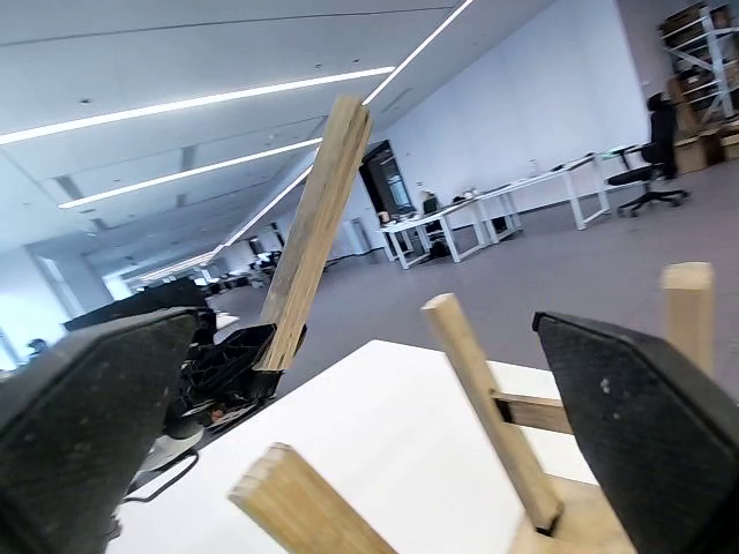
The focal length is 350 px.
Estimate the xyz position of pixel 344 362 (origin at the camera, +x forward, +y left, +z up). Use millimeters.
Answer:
(901, 60, -171)

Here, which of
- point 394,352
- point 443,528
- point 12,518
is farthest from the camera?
point 394,352

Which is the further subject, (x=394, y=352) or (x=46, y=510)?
(x=394, y=352)

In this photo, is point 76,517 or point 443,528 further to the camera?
point 443,528

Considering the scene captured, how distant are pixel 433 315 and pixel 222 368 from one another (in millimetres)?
173

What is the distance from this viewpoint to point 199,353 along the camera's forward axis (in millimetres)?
284

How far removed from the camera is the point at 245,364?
0.925ft

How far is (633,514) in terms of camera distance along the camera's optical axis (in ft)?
0.20

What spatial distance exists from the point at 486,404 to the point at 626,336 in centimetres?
19.4

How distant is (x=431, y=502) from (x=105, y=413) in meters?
0.42

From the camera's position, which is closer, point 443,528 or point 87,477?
point 87,477

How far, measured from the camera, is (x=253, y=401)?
292 millimetres

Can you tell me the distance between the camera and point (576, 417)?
0.262 feet

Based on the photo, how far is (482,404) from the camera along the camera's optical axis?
24.6 cm

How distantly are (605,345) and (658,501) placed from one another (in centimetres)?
2.7

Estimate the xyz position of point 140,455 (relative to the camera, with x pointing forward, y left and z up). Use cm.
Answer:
(7.2, 4.7, -3.3)

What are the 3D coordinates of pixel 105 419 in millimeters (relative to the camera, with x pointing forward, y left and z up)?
(61, 46, -22)

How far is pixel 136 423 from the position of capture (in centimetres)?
7.0

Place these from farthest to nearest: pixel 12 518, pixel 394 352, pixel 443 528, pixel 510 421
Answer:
pixel 394 352 > pixel 443 528 > pixel 510 421 > pixel 12 518

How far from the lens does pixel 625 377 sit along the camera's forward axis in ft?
0.21

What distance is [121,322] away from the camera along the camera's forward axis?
72mm

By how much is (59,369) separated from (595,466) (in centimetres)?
10.0
